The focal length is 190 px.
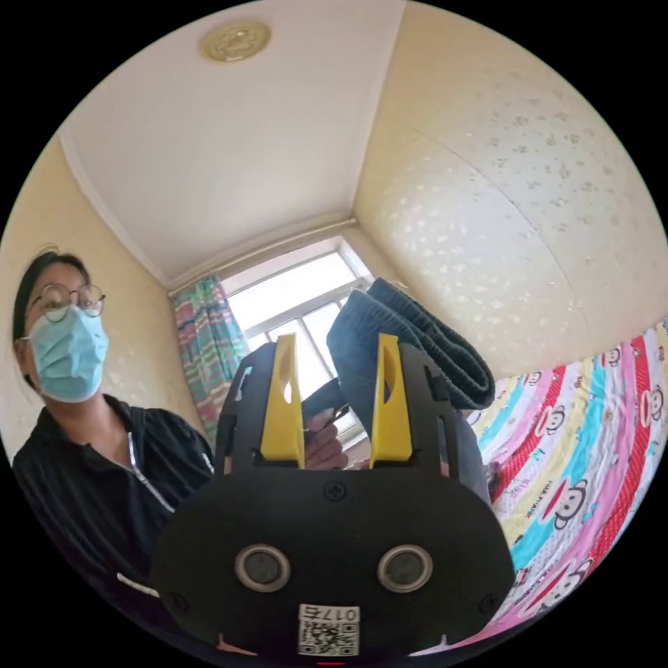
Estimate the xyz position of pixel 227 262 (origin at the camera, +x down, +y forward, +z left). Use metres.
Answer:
(-0.878, 1.909, 1.219)

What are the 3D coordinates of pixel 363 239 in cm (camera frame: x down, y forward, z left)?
(-129.9, 231.0, -36.8)

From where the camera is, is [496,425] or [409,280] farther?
[409,280]

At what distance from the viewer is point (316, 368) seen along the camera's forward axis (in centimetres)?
199.9

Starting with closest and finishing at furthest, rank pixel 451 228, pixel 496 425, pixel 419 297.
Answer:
pixel 496 425 < pixel 451 228 < pixel 419 297

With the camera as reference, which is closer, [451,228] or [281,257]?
[451,228]

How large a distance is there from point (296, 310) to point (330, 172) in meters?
1.622

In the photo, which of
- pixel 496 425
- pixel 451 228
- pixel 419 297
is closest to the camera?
pixel 496 425

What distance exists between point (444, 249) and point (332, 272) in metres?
1.387

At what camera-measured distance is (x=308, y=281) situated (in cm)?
233.4

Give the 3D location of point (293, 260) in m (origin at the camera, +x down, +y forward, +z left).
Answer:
(-0.994, 2.280, 0.512)

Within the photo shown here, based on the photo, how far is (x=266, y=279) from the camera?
88.93 inches

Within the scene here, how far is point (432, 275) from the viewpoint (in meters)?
1.726

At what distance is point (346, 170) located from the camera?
1717 mm

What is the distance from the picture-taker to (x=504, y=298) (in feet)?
3.715

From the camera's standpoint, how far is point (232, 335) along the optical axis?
5.564ft

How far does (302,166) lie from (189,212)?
117.5cm

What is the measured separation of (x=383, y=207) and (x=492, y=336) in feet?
5.627

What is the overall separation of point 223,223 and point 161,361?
1.466 meters

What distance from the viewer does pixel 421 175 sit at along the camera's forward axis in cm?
120.7

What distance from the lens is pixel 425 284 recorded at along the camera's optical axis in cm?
186.8

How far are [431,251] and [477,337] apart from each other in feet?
2.995
